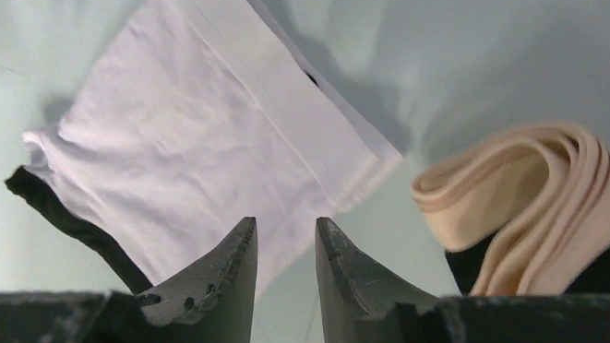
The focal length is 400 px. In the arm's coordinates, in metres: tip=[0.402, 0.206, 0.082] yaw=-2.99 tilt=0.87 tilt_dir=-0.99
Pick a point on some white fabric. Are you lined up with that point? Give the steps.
White fabric: at (201, 140)
Spot straight below the gripper: (343, 199)
Error right in the image ≈ -0.089 m
Error up in the image ≈ 0.031 m
Image right, in the arm's axes = (cos(yaw), sin(yaw)) = (cos(-2.99), sin(-2.99)) = (-0.989, -0.151)
Image up, in the arm's axes = (-sin(yaw), cos(yaw)) = (0.151, -0.989)
Move = error right · image right + error up · image up = -0.089 · (-0.989, -0.151) + 0.031 · (0.151, -0.989) = (0.093, -0.017) m
Target = tip + move = (0.402, 0.206) + (0.093, -0.017) = (0.495, 0.189) m
Length of the move = √(0.093² + (-0.017)²) = 0.095 m
Lined up (within 0.02 m)? 0.095 ≥ 0.02, so no
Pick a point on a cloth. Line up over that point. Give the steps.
Cloth: at (565, 192)
Spot straight below the gripper: (343, 199)
Error right in the image ≈ 0.090 m
Error up in the image ≈ 0.015 m
Image right, in the arm's axes = (cos(yaw), sin(yaw)) = (cos(-2.99), sin(-2.99)) = (-0.989, -0.151)
Image up, in the arm's axes = (-sin(yaw), cos(yaw)) = (0.151, -0.989)
Move = error right · image right + error up · image up = 0.090 · (-0.989, -0.151) + 0.015 · (0.151, -0.989) = (-0.087, -0.028) m
Target = tip + move = (0.402, 0.206) + (-0.087, -0.028) = (0.315, 0.178) m
Length of the move = √((-0.087)² + (-0.028)²) = 0.091 m
Lined up already (within 0.02 m)? 0.091 ≥ 0.02, so no
